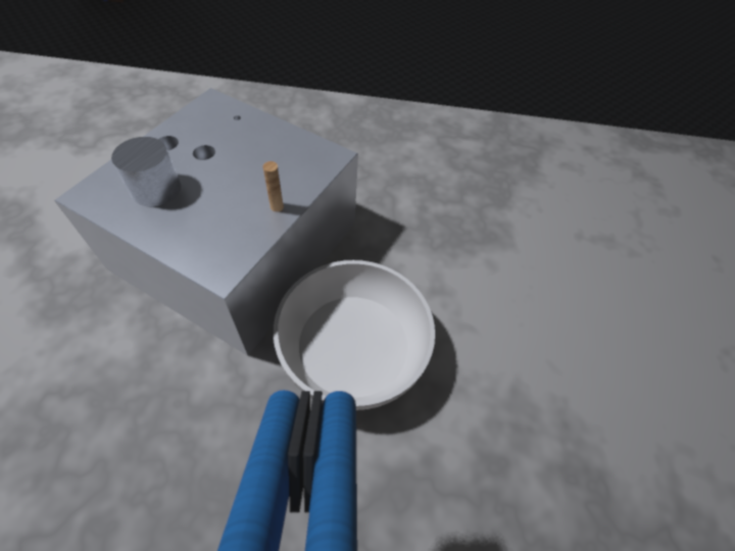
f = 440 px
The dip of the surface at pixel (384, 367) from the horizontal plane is 0 deg.
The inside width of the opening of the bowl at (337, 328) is 79 mm.
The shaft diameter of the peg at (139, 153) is 25 mm.
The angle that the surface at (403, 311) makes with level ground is 53 deg.
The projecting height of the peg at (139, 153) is 23 mm.
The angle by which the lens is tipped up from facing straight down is 34 deg.
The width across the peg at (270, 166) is 7 mm.
